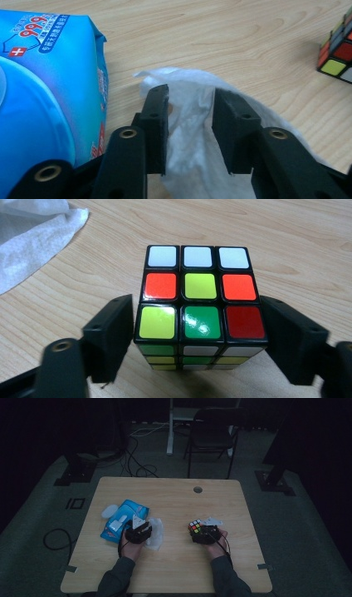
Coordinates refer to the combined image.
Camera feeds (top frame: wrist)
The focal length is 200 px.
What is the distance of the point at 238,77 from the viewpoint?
0.628 ft

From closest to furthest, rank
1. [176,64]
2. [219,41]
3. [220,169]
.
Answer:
[220,169]
[176,64]
[219,41]

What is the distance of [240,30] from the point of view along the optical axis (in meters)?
0.240

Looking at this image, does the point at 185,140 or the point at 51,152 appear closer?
the point at 51,152

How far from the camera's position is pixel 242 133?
7.7 cm

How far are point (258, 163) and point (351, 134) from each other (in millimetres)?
144

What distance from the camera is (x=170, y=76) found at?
6.13 inches

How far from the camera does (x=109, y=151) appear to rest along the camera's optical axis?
0.204 ft

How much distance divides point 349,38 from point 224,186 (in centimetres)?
17.2

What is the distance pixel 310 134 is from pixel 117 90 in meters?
0.160

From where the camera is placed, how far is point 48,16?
0.387ft

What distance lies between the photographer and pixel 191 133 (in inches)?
5.35

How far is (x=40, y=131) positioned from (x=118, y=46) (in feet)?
0.466

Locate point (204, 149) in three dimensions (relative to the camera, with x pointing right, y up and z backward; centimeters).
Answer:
(1.8, -3.2, -12.7)

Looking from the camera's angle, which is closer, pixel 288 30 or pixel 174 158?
pixel 174 158

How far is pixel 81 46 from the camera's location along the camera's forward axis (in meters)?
0.112

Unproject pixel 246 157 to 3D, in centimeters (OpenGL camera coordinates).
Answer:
(2.7, -2.3, -7.9)

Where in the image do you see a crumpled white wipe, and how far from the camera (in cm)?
(194, 169), 11.7 cm
